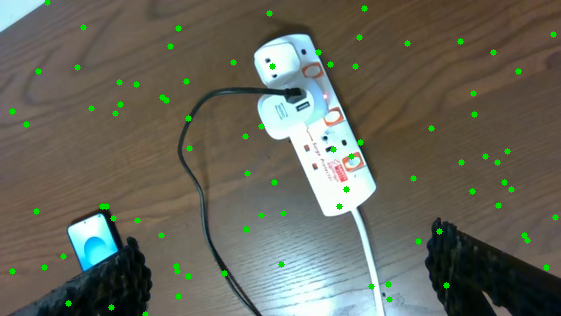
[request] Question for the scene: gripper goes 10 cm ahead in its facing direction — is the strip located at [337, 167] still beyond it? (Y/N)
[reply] Y
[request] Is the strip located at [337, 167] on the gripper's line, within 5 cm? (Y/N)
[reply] N
